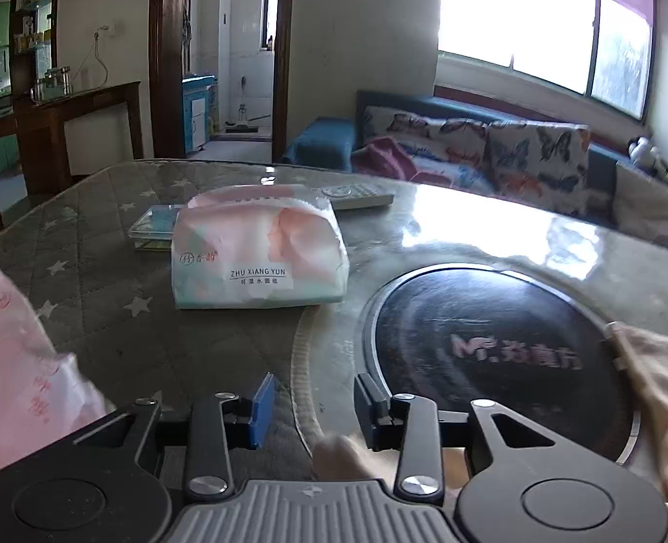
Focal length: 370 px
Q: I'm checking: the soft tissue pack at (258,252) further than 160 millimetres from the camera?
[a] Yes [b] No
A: [a]
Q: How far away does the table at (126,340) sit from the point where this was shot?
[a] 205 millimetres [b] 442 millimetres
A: [a]
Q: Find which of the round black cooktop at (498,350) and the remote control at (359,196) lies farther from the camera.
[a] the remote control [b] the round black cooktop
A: [a]
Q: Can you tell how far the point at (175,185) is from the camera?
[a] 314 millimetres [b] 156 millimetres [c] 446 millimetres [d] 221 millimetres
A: [c]
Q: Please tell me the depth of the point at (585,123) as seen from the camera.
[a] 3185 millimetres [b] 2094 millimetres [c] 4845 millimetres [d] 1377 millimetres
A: [b]
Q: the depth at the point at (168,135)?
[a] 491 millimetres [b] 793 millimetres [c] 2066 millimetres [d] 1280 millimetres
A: [c]
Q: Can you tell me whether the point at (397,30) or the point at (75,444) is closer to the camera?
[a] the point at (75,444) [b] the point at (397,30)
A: [a]
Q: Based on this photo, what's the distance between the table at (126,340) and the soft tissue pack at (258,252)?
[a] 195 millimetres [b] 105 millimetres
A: [b]
